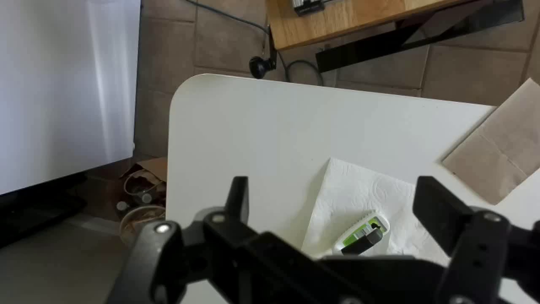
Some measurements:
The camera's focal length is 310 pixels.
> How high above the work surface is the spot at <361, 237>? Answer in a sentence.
Its height is 57mm.
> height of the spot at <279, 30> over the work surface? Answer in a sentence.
It's 30mm up.
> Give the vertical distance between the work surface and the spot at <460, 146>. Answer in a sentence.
Its height is 0mm.
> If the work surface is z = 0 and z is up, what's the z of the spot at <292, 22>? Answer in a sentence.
Its height is 28mm.
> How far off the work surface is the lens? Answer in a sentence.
It's 515mm up.
